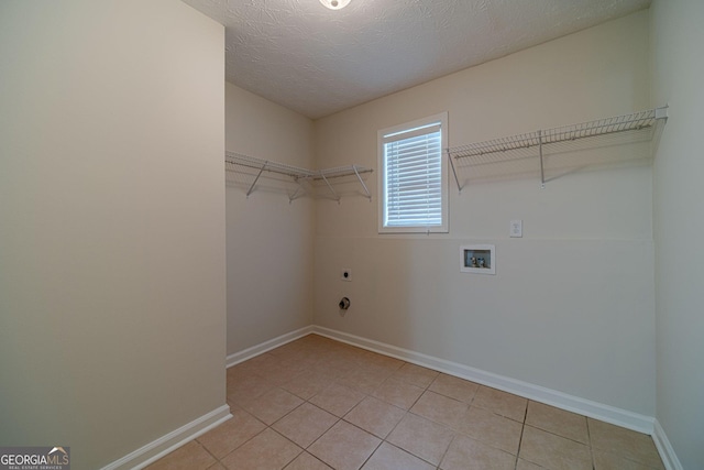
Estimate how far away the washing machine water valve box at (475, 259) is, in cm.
204.1
